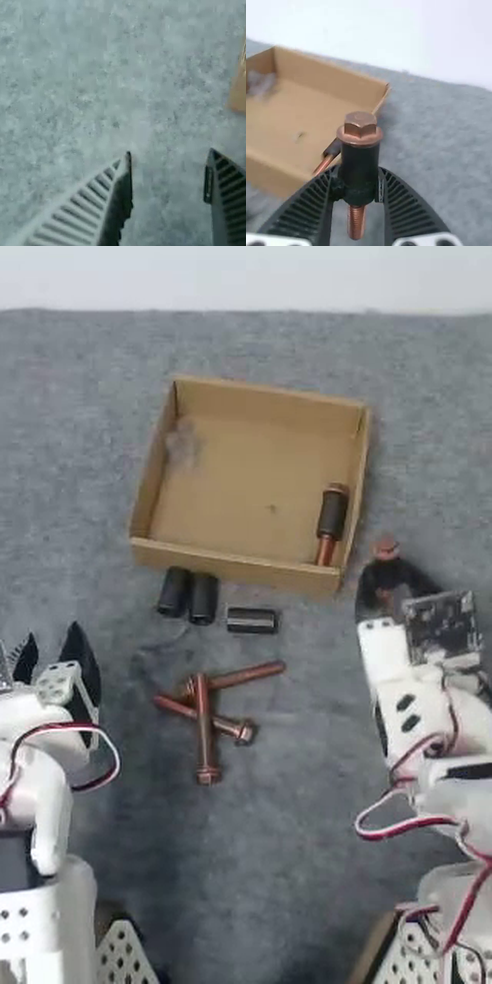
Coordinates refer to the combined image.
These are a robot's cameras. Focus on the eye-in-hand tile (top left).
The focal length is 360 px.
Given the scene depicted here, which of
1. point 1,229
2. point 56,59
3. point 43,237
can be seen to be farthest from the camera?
point 56,59

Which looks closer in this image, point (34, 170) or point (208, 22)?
point (34, 170)

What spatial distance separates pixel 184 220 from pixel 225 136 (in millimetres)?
54

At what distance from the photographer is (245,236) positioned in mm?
82

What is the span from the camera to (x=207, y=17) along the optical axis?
251 millimetres

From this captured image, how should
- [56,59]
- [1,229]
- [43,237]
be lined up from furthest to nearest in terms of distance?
[56,59], [1,229], [43,237]

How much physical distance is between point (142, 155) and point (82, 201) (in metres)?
0.10

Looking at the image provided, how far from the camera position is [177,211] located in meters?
0.18

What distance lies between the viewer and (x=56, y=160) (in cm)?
19.8

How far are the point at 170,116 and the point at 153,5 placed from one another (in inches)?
3.67

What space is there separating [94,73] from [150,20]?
0.06 m

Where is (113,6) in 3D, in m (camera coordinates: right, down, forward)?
(-0.007, -0.082, 0.255)

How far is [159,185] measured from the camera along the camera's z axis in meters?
0.19

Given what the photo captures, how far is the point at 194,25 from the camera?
24.7 centimetres

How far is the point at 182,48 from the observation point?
236mm

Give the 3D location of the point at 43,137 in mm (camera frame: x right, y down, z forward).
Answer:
(-42, 8, 204)

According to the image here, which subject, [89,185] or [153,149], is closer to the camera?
[89,185]

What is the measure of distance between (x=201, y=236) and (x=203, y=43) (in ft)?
0.42

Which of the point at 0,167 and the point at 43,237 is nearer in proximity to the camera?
the point at 43,237

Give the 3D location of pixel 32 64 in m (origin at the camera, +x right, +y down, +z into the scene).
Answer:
(-0.054, -0.036, 0.229)

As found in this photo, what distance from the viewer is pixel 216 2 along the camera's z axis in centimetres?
25.9

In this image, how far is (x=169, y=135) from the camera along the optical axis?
0.20 metres
